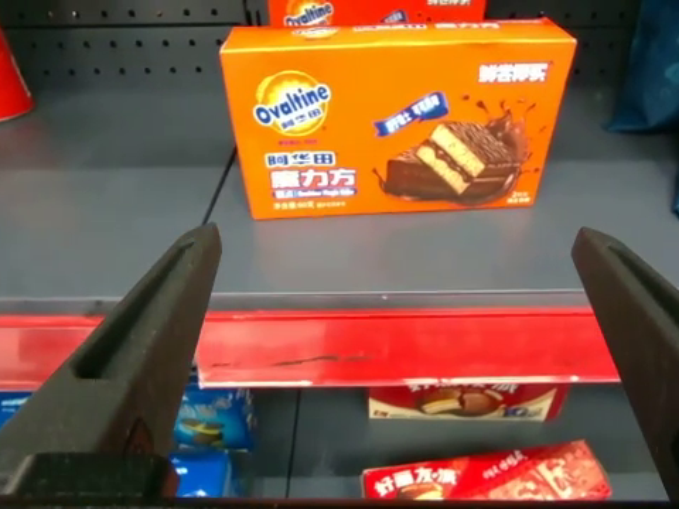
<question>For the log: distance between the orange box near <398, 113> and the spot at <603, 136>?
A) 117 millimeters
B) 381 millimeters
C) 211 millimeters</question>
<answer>C) 211 millimeters</answer>
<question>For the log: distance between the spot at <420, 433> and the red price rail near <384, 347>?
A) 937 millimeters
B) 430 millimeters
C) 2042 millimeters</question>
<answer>B) 430 millimeters</answer>
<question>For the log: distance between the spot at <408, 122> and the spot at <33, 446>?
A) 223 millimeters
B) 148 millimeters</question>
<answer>A) 223 millimeters</answer>
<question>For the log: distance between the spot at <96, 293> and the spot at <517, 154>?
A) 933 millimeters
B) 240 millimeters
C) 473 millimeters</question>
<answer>B) 240 millimeters</answer>
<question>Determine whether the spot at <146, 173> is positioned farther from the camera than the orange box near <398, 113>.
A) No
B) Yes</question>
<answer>B) Yes</answer>
